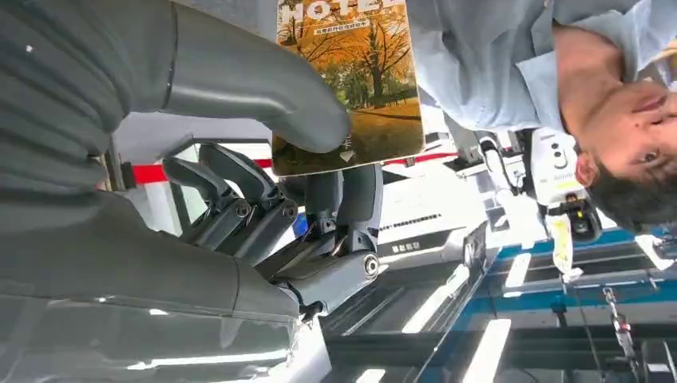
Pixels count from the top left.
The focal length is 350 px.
The spot at pixel 483,30 and the person at 559,72 sit about 6.2 inches from each other.
The spot at pixel 473,83 and the spot at pixel 509,120 sit about 4.1 inches from each other.
The spot at pixel 506,85 and the spot at pixel 450,51 sit about 4.7 inches from each other.
The spot at pixel 599,50 and the spot at pixel 519,41 sit about 5.4 inches from each other.
Seen from the camera, the person at 559,72 lies at a depth of 24.4 inches.
The camera is separated from the spot at pixel 473,83 by 24.8 inches.
In camera coordinates, the spot at pixel 519,41 has a depth of 24.4 inches.
